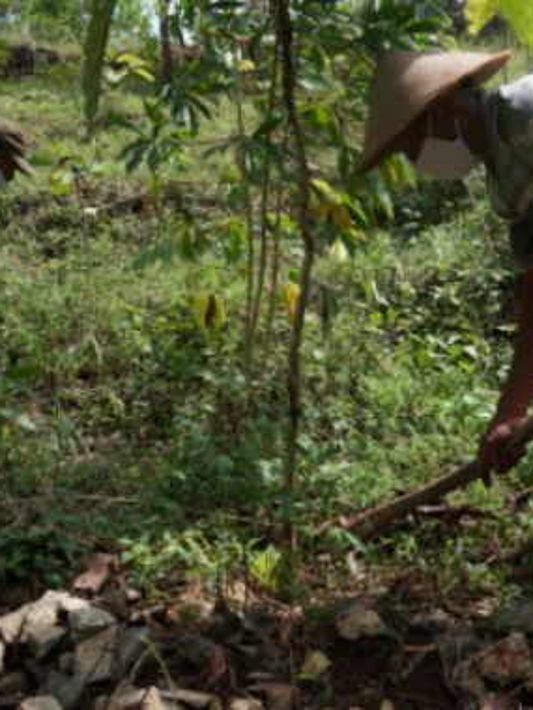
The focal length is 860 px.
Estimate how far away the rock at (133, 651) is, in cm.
192.5
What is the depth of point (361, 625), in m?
1.93
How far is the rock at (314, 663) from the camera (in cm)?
185.3
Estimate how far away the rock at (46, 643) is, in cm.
194.7
